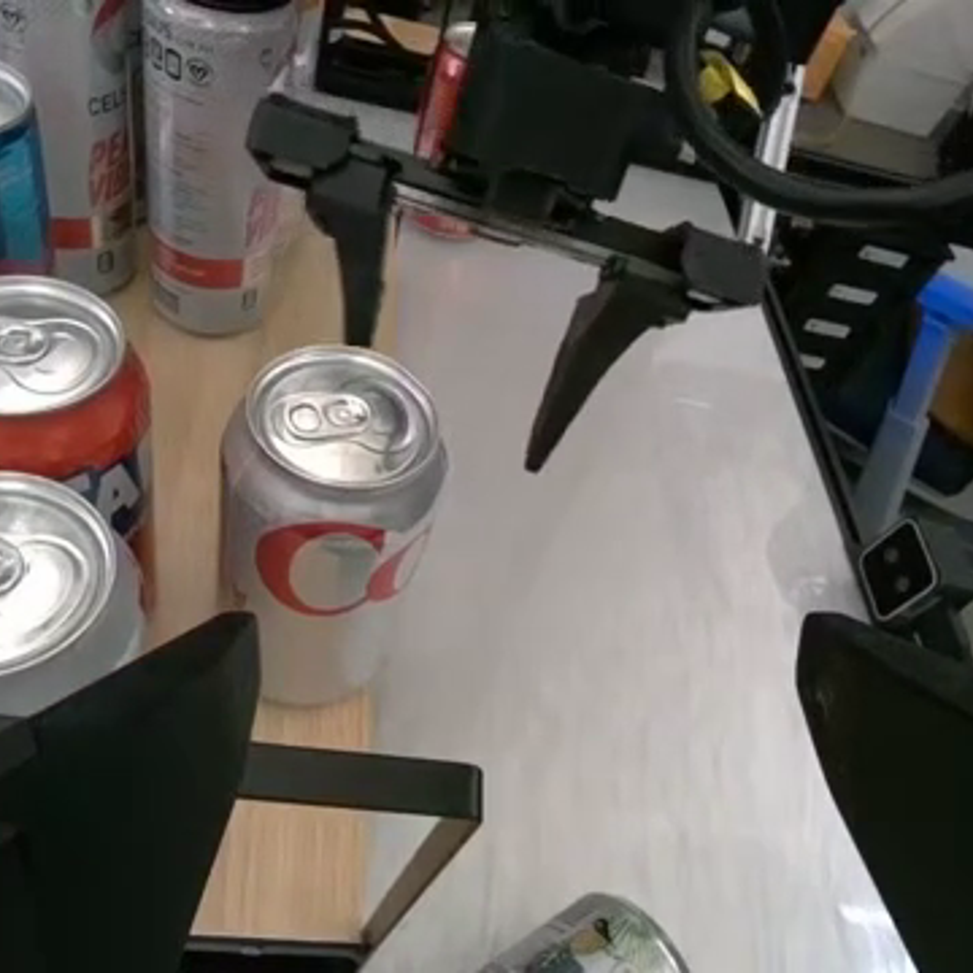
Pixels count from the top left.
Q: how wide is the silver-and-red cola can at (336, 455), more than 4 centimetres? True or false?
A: True
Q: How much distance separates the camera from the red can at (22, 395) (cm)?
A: 22.3 centimetres
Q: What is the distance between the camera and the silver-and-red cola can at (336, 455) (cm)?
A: 23.4 centimetres
